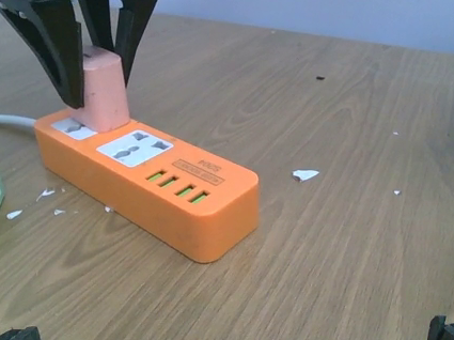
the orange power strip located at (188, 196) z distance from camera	8.2 inches
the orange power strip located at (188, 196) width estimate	2.2 inches
